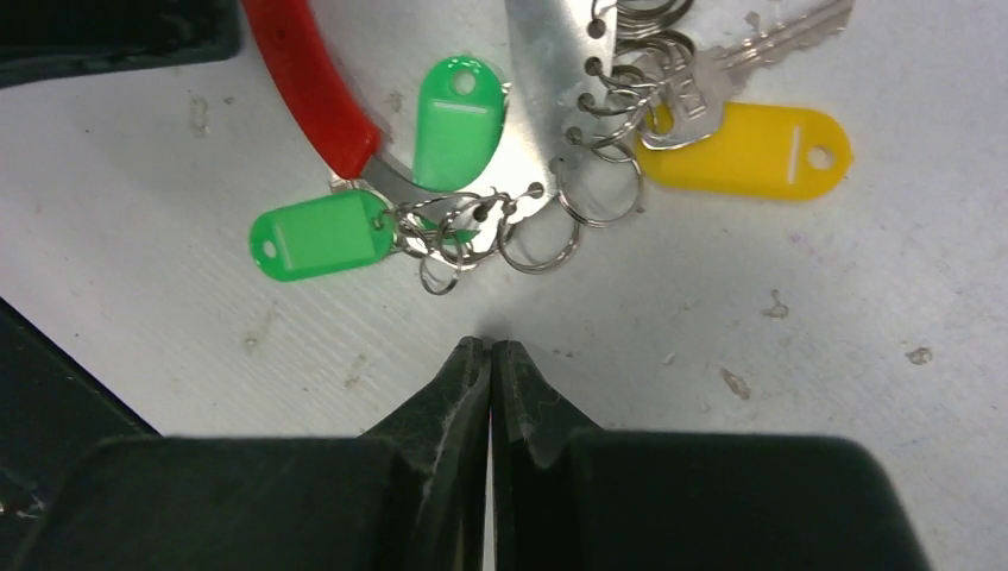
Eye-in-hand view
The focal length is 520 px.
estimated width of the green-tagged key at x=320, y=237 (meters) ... 0.022
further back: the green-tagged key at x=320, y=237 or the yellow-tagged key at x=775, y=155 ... green-tagged key
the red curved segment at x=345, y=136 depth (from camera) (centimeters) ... 13.9
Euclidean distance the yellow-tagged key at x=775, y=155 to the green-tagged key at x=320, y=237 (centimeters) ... 12.3
